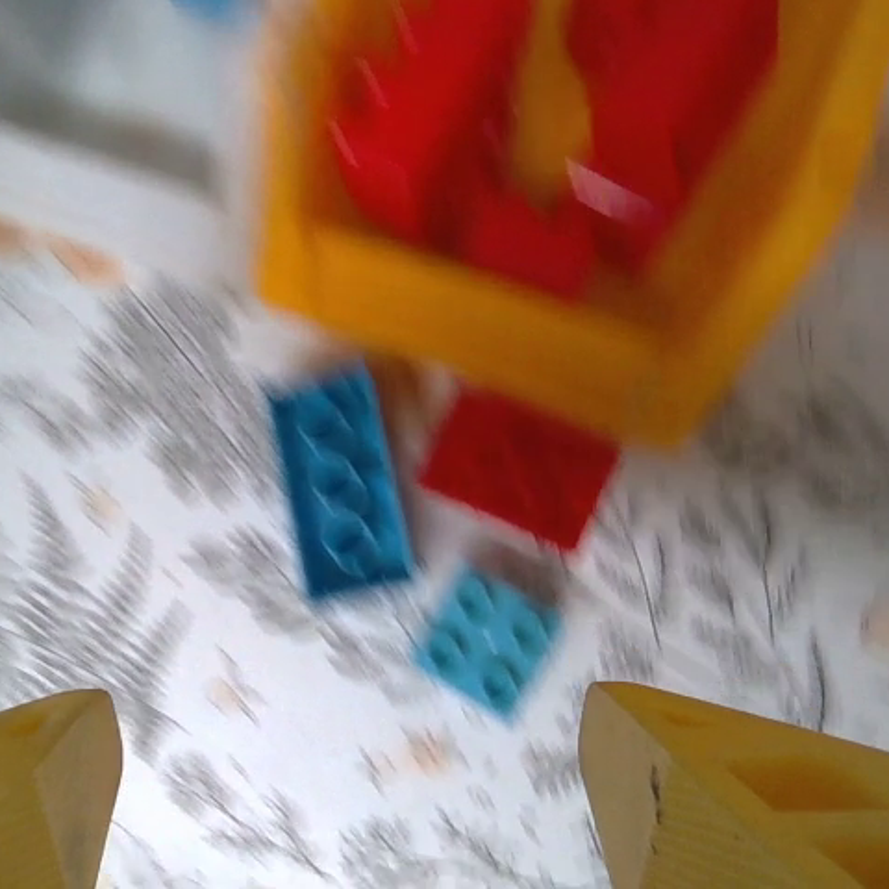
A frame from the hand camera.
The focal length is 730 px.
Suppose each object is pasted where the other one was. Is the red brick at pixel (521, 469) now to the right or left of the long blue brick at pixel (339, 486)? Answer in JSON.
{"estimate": "left"}
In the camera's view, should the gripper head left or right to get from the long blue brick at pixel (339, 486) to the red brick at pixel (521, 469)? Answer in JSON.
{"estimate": "right"}
